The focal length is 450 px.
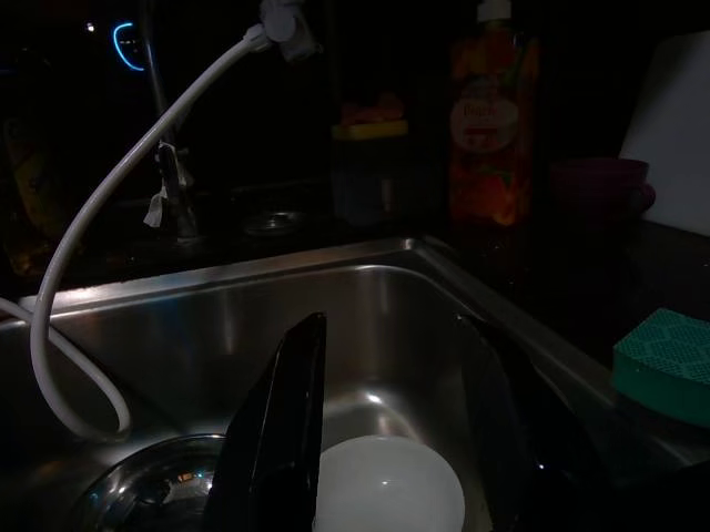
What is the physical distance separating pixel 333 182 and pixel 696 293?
380 millimetres

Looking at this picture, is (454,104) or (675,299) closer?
(675,299)

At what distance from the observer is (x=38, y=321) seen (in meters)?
0.327

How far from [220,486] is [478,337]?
6.0cm

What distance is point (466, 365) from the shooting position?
10.5 centimetres

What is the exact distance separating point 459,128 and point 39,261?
1.499 ft

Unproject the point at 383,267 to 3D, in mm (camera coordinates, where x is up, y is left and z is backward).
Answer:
(-11, -32, -493)

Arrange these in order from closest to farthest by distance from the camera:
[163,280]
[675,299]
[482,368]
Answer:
[482,368] → [675,299] → [163,280]

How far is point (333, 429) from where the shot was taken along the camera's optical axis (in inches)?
18.65

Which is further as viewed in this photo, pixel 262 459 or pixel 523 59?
pixel 523 59

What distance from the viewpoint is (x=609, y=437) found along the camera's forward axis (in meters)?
0.240

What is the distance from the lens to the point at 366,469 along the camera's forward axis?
16.27 inches

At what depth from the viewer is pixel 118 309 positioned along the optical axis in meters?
0.443

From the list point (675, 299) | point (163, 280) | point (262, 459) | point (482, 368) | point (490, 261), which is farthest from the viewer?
point (163, 280)

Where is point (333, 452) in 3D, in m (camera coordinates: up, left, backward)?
(-0.192, 0.021, -0.432)

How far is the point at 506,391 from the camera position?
8.0 cm

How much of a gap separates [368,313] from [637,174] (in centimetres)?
30.1

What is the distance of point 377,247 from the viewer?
1.696 ft

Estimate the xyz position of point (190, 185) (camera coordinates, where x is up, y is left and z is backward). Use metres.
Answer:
(0.077, 0.174, -0.469)

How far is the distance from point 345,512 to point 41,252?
0.390m

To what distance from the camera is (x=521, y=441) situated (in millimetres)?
70

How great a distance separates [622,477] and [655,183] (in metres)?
0.356

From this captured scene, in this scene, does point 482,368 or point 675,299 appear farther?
point 675,299
